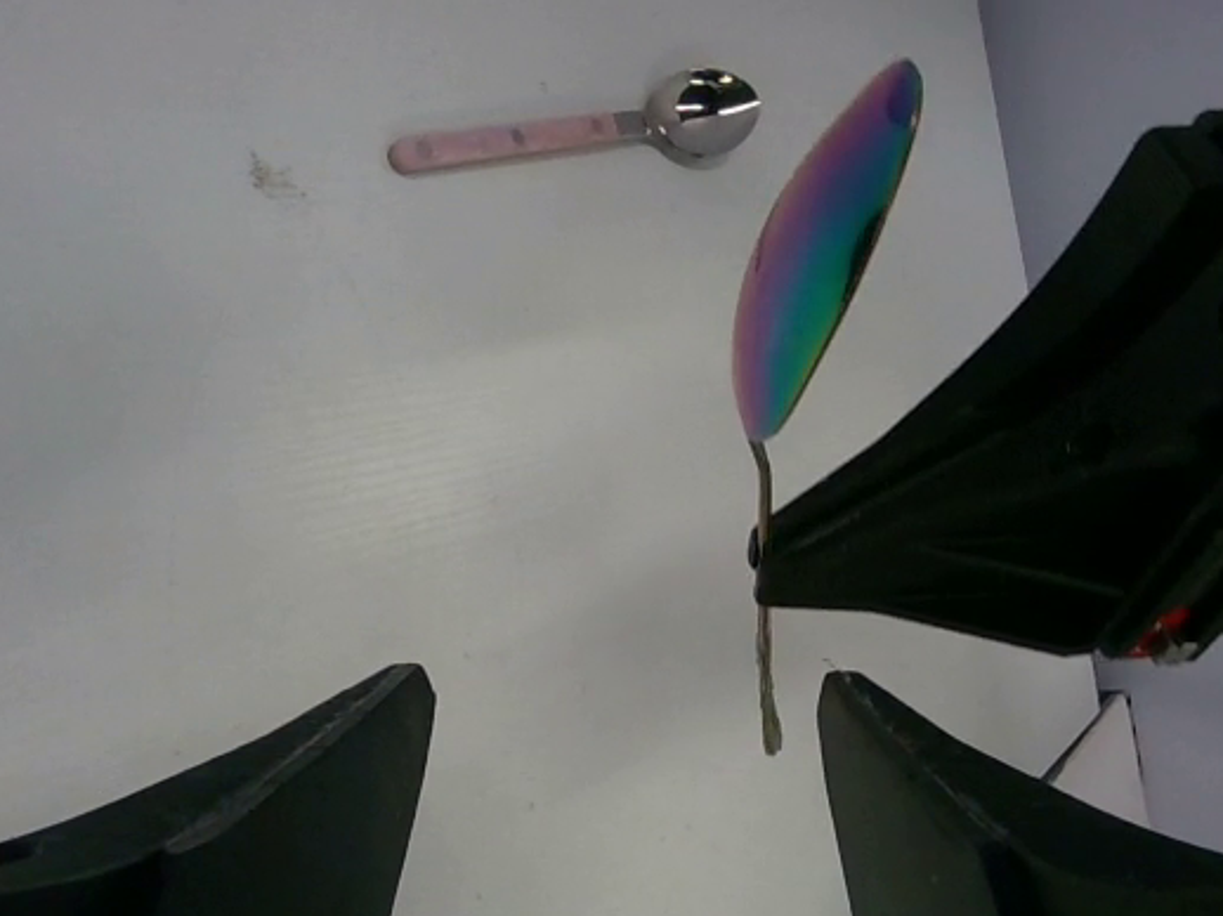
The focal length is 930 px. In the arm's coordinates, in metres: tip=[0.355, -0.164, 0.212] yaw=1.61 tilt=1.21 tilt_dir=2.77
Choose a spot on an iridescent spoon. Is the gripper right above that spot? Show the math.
Iridescent spoon: at (815, 270)
Going straight down, the gripper lands at: (194, 698)
Error right in the image ≈ 0.013 m
Error up in the image ≈ 0.066 m
Image right, in the arm's axes = (cos(yaw), sin(yaw)) = (cos(1.61), sin(1.61)) = (-0.039, 0.999)
Image up, in the arm's axes = (-sin(yaw), cos(yaw)) = (-0.999, -0.039)
Move = error right · image right + error up · image up = 0.013 · (-0.039, 0.999) + 0.066 · (-0.999, -0.039) = (-0.066, 0.010) m
Target = tip + move = (0.355, -0.164) + (-0.066, 0.010) = (0.289, -0.154) m
Distance to move = √((-0.066)² + 0.010²) = 0.067 m
Lined up (within 0.02 m)? 0.067 ≥ 0.02, so no
